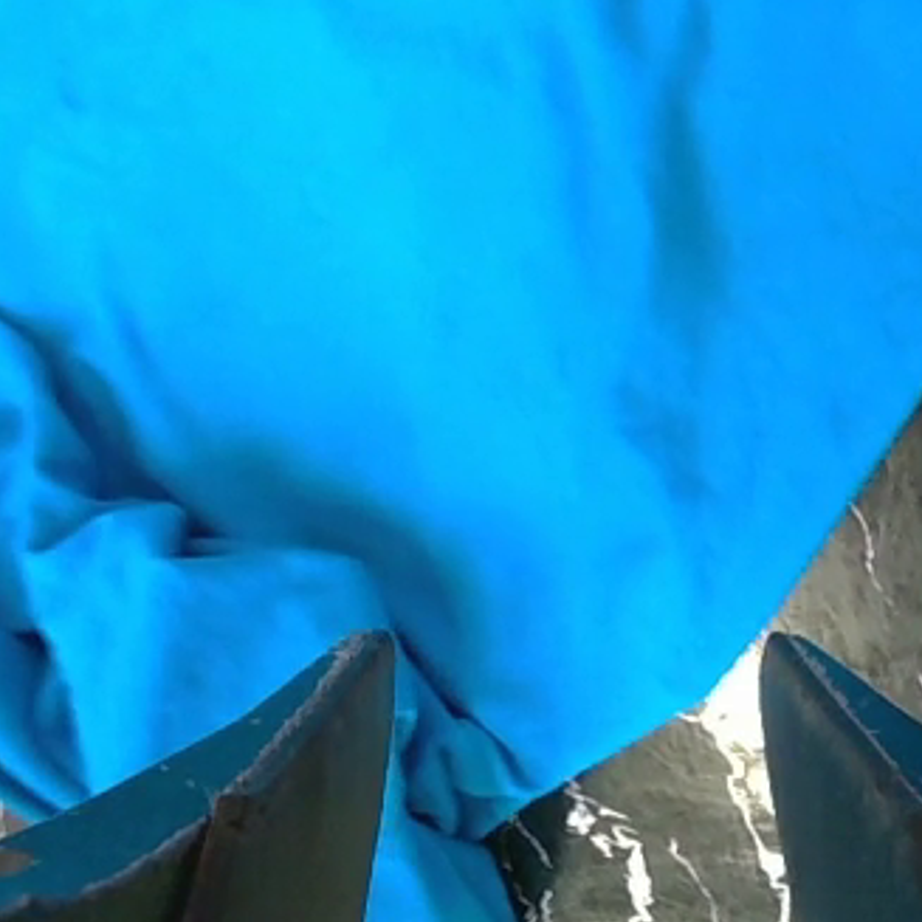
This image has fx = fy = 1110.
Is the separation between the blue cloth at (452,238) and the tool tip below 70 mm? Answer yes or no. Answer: No
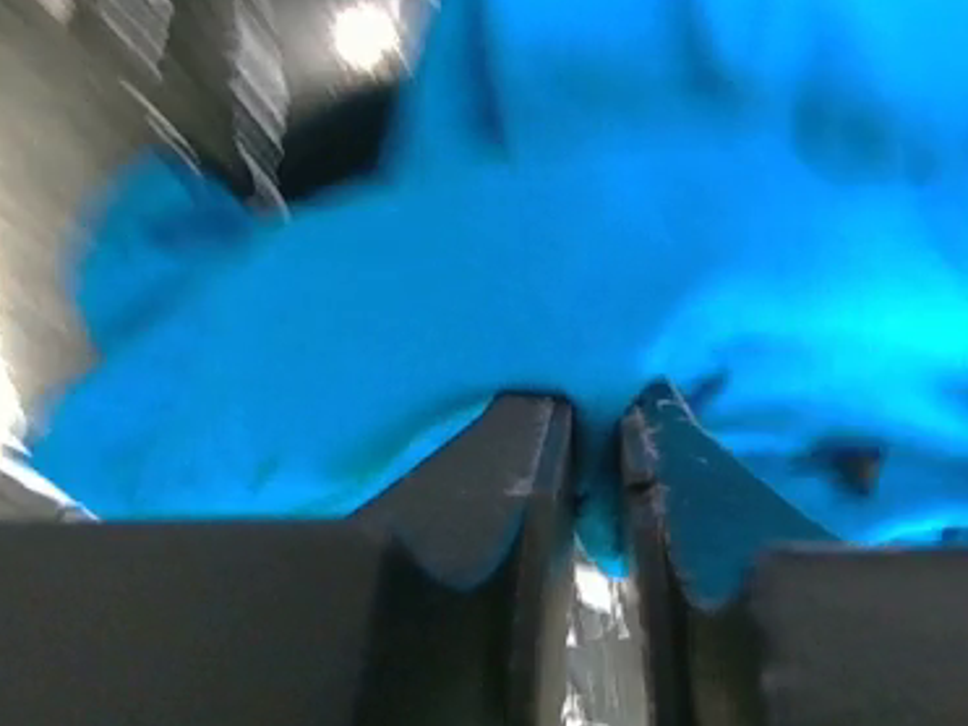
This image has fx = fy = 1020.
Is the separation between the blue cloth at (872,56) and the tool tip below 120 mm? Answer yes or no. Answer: No
